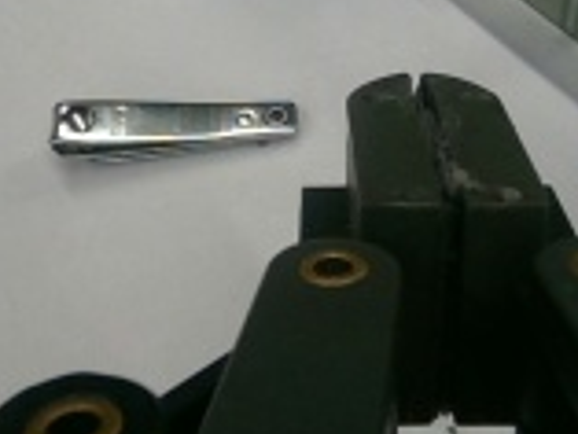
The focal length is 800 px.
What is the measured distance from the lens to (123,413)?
64 mm

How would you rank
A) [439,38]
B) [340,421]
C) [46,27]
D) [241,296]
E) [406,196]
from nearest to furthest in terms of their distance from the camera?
[340,421] < [406,196] < [241,296] < [439,38] < [46,27]

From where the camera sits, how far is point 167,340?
172 millimetres

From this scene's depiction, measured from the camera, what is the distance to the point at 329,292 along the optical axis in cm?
7.1

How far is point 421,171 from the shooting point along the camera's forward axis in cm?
8.0

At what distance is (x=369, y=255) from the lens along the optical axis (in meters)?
0.075

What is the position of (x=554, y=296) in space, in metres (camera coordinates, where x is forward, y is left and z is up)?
(0.069, -0.023, -0.007)

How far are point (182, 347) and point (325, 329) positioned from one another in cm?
10.8

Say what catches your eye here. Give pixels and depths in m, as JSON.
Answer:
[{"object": "nail clipper", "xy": [174, 123], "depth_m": 0.191}]

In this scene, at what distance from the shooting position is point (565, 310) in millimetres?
67

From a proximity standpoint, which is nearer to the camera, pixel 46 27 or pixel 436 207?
pixel 436 207

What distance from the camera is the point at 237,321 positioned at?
6.76 inches

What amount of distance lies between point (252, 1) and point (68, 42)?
50mm

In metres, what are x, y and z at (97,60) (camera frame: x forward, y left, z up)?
(0.211, 0.049, 0.041)

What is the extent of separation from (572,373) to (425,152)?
0.029 meters

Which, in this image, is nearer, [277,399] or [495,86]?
[277,399]

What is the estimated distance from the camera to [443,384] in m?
0.082
